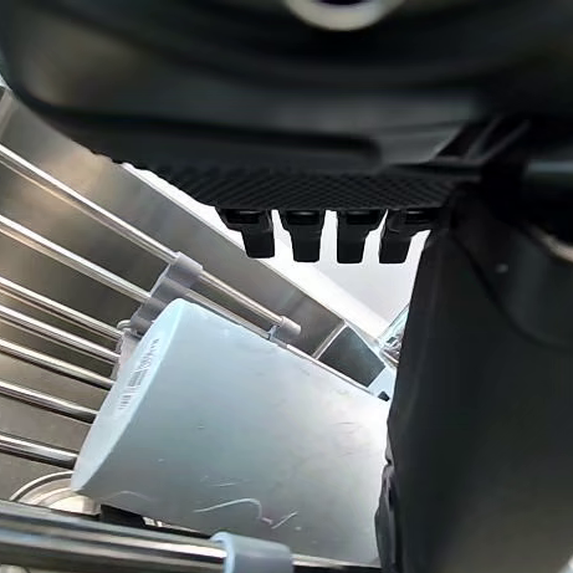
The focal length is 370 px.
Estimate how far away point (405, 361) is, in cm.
6.7
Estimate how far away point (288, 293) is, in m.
0.433
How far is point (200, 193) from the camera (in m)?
0.076
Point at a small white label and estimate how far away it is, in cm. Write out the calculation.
Location: (142, 367)
Edge pixels: (121, 412), (156, 336)
Size in pixels = √((156 − 121)² + (412 − 336)²) = 84 px
True size ≈ 2.7 cm
Distance from the camera = focal length × true size ÷ size in pixels = 370 × 2.7 ÷ 84 = 11.9 cm
